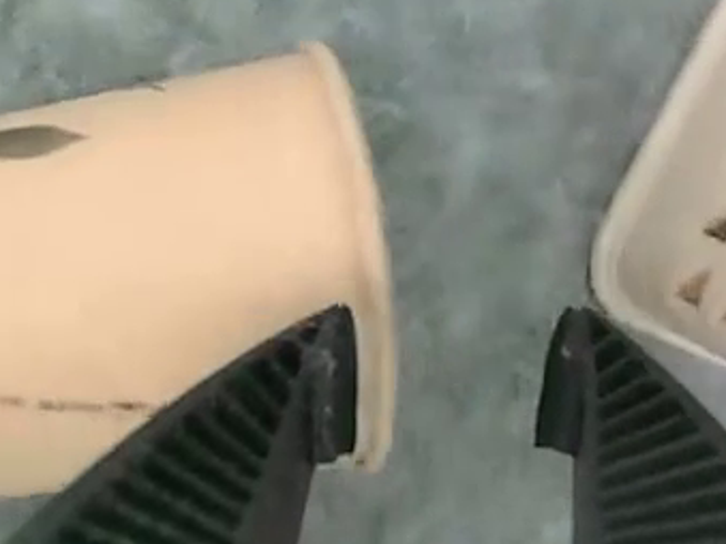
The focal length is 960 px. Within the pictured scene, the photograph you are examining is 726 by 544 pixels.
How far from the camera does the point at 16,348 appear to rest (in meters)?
0.136

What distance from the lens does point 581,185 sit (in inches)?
9.17

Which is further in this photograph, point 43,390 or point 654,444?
point 43,390

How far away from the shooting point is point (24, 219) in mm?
137

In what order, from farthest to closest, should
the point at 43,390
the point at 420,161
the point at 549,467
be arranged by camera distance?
1. the point at 549,467
2. the point at 420,161
3. the point at 43,390

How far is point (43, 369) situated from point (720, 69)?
0.167 m

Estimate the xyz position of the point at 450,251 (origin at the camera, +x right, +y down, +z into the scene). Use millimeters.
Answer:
(20, -5, 224)

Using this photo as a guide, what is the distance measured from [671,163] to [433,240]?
0.061 meters

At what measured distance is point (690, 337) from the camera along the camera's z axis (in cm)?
21.7

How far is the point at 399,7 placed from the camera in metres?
0.201

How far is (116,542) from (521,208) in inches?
6.09

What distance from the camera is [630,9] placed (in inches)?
8.80

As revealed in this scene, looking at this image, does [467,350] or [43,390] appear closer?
[43,390]

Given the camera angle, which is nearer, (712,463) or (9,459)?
(712,463)

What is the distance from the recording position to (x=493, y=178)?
223 mm

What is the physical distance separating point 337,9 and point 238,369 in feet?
0.339

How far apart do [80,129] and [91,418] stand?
0.042 metres

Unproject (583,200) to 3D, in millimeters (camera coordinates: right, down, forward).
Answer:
(54, -18, 235)

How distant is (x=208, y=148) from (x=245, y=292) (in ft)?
0.072

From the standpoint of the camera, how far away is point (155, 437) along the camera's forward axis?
0.343 ft

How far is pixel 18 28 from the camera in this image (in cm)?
17.5

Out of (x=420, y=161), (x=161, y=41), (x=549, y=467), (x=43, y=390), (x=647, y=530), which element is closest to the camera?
(x=647, y=530)

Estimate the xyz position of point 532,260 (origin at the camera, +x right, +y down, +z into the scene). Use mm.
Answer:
(41, -3, 234)
